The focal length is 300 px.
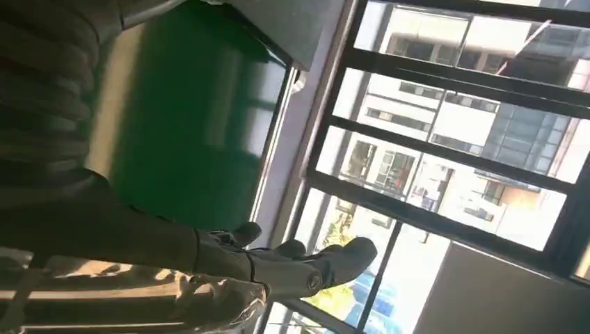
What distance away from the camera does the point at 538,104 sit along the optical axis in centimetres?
209.5

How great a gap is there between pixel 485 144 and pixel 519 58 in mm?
660

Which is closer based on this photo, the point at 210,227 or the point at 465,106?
the point at 210,227

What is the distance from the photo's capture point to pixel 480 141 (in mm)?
2254

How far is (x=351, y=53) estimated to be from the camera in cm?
265.7

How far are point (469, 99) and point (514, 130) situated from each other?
0.383 meters

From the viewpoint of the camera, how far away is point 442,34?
95.51 inches

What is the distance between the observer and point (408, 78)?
2467 millimetres

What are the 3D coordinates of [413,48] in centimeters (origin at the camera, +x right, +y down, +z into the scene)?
(99.5, -101.5, 251.9)

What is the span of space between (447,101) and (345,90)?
2.748 feet

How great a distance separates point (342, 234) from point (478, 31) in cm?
192.0

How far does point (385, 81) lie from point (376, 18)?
0.570 m

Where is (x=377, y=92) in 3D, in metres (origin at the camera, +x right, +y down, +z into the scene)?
(0.706, -0.661, 2.588)

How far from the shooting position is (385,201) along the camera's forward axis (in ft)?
7.776

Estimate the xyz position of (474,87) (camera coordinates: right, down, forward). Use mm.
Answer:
(1360, -621, 2272)

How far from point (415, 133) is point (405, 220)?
28.09 inches

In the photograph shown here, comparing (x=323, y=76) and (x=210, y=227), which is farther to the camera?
(x=323, y=76)

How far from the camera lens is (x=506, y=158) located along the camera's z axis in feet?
7.143

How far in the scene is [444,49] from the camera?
7.911 ft

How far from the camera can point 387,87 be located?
2560 mm
